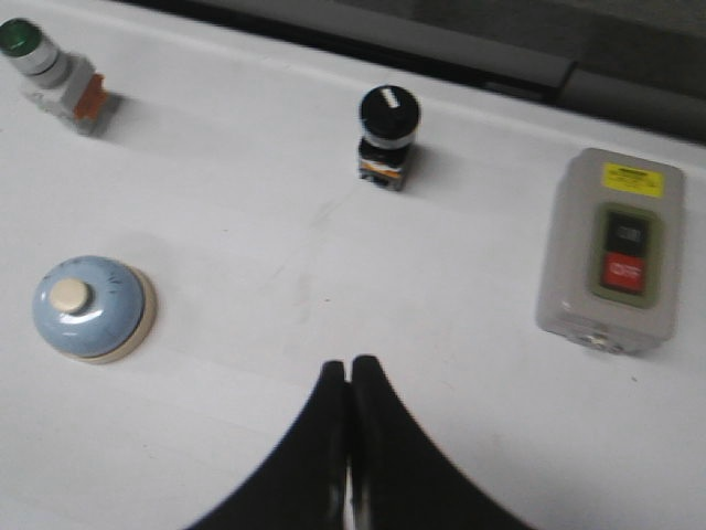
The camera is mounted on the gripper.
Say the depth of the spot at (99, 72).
Somewhere near 38.7cm.
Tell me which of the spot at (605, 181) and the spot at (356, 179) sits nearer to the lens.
Pretty sure it's the spot at (605, 181).
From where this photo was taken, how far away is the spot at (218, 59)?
38.9cm, roughly.
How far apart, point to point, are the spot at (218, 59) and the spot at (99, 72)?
Estimated: 8.4cm.
